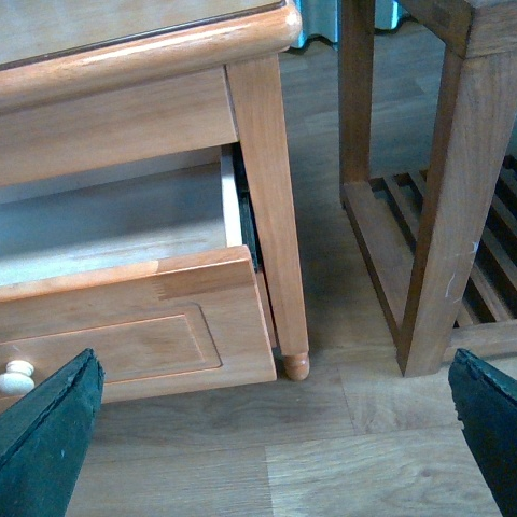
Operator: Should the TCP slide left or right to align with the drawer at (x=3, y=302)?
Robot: left
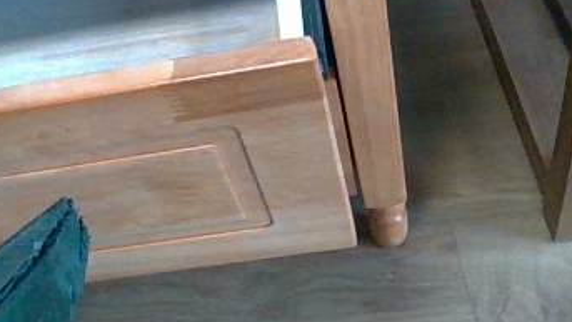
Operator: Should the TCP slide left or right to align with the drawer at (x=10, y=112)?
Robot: left
